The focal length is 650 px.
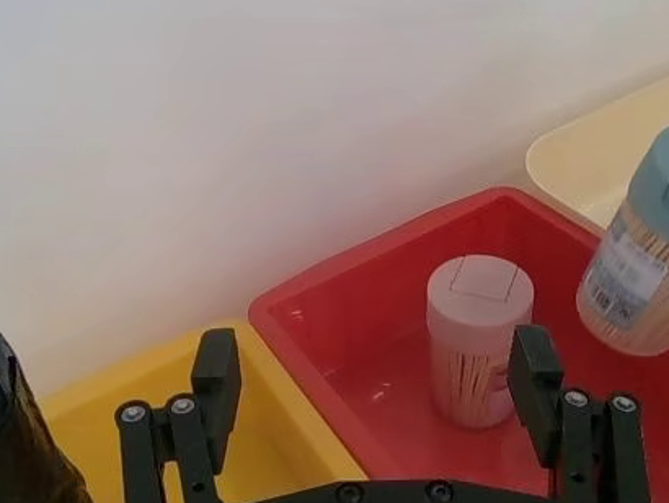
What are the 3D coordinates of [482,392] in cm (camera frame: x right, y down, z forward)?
(7.3, 7.0, 31.0)

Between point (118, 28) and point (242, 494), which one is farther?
point (242, 494)

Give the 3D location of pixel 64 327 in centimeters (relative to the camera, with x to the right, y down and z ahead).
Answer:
(-13.6, 3.9, 33.1)

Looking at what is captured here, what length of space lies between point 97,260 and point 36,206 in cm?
4.0

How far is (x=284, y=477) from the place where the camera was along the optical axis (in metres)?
0.325

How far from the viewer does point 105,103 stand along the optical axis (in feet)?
0.960

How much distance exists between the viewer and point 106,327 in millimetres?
344

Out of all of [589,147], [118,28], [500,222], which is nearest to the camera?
[118,28]

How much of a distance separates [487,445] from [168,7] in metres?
0.256

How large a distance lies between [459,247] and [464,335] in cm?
10.2

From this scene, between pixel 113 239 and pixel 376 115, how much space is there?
0.158 m

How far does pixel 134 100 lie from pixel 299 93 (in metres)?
0.084

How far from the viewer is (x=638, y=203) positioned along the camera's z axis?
22.5cm

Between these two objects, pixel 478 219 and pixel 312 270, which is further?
pixel 478 219

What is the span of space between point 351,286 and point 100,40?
16.7cm

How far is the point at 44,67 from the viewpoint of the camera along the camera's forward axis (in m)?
0.274

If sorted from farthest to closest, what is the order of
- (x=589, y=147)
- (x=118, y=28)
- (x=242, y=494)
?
(x=589, y=147) → (x=242, y=494) → (x=118, y=28)

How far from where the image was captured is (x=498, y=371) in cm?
30.0

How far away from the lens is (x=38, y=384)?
336 millimetres

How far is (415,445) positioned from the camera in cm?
32.9

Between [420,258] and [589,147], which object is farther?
[589,147]

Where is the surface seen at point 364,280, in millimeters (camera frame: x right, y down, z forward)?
(17, 16, 353)

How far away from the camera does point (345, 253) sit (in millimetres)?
355
